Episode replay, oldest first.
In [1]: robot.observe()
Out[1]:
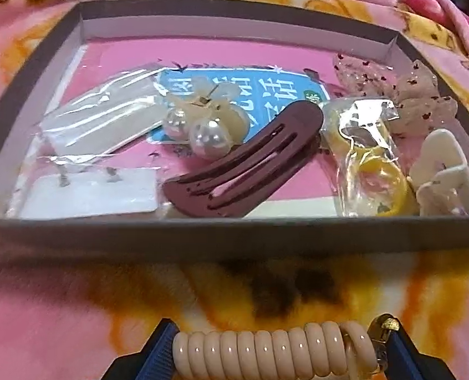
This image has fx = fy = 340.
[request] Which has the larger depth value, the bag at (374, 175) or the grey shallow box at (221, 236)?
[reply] the bag
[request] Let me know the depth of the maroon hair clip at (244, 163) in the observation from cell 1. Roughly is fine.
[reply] 174 mm
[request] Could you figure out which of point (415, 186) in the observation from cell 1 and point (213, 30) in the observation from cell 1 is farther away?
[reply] point (213, 30) in the observation from cell 1
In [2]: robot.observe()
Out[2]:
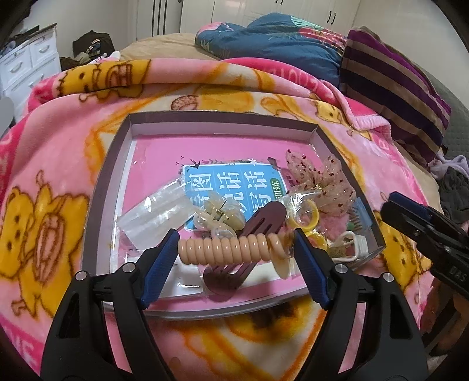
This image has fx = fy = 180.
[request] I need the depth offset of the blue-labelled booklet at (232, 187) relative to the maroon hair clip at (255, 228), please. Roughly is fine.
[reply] 34 mm
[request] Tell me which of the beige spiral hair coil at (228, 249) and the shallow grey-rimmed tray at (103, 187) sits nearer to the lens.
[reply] the beige spiral hair coil
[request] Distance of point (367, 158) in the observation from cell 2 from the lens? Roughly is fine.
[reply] 312 mm
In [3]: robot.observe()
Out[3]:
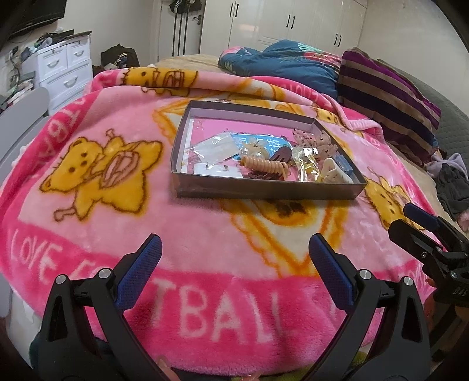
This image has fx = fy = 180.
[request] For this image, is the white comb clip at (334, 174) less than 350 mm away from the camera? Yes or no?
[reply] yes
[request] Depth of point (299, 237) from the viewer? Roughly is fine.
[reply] 201 mm
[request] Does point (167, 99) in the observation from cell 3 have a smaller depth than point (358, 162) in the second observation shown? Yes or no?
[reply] no
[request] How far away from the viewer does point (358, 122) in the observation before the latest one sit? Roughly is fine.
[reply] 391 mm
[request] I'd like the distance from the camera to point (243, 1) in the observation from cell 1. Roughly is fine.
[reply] 268 mm
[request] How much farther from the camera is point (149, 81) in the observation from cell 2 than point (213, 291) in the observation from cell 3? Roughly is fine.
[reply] 143 mm
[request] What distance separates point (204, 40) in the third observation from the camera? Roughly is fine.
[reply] 1890 mm
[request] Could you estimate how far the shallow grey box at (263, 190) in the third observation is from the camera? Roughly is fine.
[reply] 216 mm
